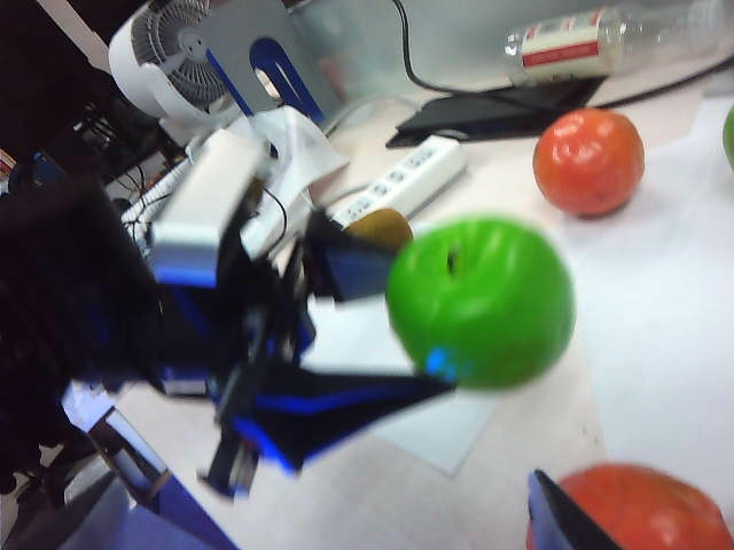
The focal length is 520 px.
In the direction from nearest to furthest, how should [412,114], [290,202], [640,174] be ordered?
[640,174] → [290,202] → [412,114]

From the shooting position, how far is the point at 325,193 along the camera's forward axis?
2.300 feet

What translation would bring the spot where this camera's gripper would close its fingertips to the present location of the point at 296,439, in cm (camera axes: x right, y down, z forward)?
(-2.5, 3.5, 13.3)

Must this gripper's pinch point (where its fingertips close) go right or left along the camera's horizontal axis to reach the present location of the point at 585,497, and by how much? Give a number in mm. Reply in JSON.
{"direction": "right", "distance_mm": 87}

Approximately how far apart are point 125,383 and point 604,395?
0.260 m

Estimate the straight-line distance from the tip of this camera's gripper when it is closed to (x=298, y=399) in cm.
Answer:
11.5

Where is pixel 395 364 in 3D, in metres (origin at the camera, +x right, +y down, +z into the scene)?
(0.016, 0.070, 0.395)

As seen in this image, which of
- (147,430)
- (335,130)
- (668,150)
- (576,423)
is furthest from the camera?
(335,130)

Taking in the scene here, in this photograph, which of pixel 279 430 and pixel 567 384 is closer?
pixel 279 430

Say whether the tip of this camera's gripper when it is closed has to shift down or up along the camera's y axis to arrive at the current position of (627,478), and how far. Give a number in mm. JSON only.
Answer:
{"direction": "down", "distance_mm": 39}

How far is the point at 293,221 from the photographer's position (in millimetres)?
651

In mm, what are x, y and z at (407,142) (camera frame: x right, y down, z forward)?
(44, -170, 676)

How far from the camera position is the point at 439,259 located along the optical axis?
0.216 metres

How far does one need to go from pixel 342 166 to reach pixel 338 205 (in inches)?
4.10

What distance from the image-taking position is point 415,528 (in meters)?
0.293

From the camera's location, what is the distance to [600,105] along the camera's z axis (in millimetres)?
507

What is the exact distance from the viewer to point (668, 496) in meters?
0.183

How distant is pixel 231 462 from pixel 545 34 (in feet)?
1.723

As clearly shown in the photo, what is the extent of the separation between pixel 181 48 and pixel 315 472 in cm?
85.6

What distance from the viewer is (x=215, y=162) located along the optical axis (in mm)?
196

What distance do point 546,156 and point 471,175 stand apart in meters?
0.157

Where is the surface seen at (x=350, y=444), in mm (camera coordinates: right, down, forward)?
(-16, 118, 362)

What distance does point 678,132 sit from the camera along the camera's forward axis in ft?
1.395

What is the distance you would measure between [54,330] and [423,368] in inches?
7.01

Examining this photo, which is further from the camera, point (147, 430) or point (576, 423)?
point (147, 430)

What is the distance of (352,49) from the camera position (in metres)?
0.827

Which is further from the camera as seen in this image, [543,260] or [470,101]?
[470,101]
